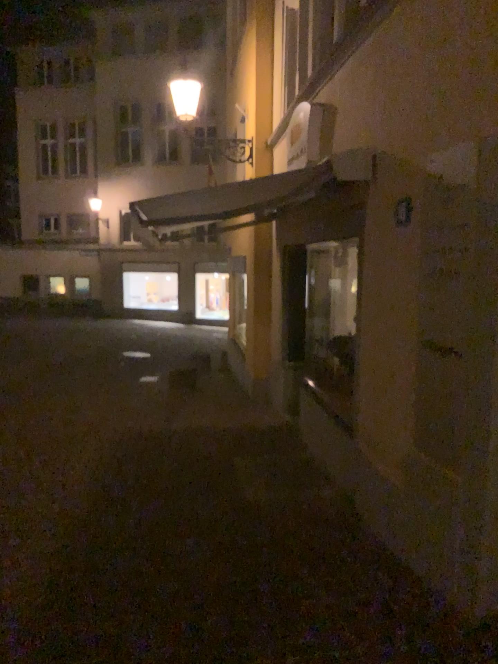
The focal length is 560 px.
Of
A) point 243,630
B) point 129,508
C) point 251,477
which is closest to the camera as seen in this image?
point 243,630

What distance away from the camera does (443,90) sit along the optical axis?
2.80m

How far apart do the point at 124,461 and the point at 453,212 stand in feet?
11.5

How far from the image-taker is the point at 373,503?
3727 mm

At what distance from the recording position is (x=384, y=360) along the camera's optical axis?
3.66m

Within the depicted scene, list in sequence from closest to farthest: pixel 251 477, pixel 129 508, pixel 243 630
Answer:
pixel 243 630, pixel 129 508, pixel 251 477

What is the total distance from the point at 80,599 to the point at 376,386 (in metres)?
2.18

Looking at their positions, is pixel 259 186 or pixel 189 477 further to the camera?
pixel 189 477

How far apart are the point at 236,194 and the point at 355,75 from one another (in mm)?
1227

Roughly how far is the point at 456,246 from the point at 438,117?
2.25 feet

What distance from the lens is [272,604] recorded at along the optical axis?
2809mm

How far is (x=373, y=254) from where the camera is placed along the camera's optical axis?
3.70 meters

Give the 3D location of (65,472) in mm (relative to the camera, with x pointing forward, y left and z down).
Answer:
(4613, 1516, 1220)

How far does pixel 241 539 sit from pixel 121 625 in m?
1.04

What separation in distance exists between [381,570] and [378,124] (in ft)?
8.87

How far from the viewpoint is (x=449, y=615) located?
2625 mm

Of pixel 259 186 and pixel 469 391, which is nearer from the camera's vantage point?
pixel 469 391

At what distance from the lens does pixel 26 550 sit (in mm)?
3420

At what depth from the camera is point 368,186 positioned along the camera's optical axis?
370 centimetres

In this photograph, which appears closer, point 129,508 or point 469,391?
point 469,391

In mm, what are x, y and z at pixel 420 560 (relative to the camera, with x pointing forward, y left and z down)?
(3062, -947, 1295)

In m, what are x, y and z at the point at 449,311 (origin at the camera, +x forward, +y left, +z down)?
(2.83, -1.02, -0.07)

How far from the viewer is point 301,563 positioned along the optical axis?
10.6 ft
